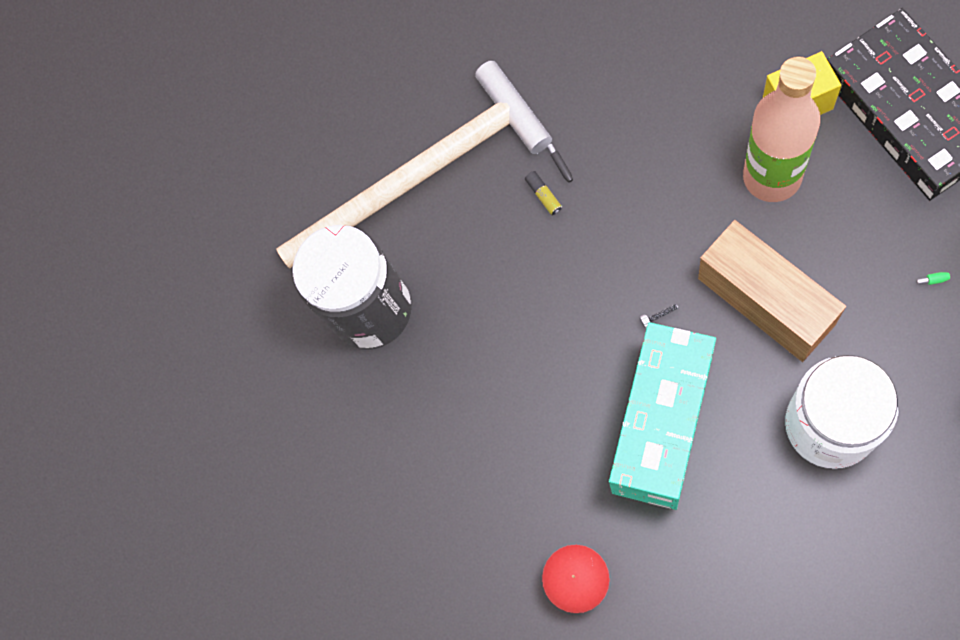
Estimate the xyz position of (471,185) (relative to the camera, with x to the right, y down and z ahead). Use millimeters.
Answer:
(-9, -144, 1296)

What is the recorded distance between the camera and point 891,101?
1.215 m

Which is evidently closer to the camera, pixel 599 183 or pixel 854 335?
pixel 854 335

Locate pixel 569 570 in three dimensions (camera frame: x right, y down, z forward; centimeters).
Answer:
(8.3, 23.1, 112.1)

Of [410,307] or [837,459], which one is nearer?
[837,459]

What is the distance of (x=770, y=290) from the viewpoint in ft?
3.776

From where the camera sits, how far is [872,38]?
4.052ft

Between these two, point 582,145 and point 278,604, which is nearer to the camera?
point 278,604

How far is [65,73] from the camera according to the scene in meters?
1.403

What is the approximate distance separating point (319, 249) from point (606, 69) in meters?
0.393

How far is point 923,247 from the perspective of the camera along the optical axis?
121.2 centimetres

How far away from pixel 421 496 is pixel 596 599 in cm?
20.7

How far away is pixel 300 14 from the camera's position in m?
1.380

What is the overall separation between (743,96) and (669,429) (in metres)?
0.391

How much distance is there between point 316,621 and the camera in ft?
3.930

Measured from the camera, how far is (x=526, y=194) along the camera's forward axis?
4.216 feet

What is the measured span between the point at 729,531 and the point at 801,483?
0.274 ft

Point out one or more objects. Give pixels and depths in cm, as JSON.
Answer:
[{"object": "bottle", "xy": [783, 134], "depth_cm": 110.0}, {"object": "plug", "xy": [934, 278], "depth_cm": 119.2}]
